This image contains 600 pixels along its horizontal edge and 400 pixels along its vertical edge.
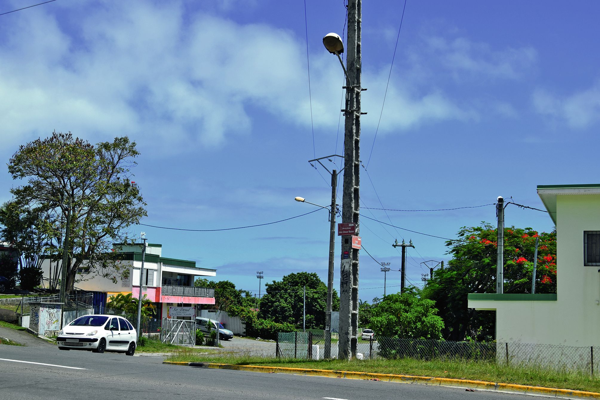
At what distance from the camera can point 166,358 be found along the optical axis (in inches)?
878

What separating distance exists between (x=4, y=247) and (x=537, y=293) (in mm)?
59341

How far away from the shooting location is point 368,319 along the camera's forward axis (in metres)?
29.5

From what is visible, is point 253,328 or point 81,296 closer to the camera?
point 81,296

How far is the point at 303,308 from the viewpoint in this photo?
6162cm

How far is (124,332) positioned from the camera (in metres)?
23.6

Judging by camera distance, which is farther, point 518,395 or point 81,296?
point 81,296

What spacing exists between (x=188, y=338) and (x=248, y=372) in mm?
30852

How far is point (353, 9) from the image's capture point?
18.1 meters

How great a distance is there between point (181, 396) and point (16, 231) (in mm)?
41381

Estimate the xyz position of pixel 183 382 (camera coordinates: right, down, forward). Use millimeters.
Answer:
(-2284, 3588, 11906)

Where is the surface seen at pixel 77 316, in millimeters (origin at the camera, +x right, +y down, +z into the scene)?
(-14886, 7803, 40562)

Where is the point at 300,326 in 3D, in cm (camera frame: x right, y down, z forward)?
(3, 1343, 6450)

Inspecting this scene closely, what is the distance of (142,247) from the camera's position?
44.8 m

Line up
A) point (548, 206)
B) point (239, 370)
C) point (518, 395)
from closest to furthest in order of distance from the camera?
point (518, 395) → point (239, 370) → point (548, 206)

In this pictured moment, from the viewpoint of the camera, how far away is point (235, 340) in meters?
57.8

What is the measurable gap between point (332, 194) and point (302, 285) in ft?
127

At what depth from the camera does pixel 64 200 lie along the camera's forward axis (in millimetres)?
45688

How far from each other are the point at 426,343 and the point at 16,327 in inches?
1057

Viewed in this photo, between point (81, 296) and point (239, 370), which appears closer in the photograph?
point (239, 370)

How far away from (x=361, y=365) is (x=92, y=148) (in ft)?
119

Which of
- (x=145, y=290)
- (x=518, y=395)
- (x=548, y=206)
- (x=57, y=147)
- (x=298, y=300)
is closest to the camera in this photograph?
(x=518, y=395)

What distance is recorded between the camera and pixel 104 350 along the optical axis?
22344 mm
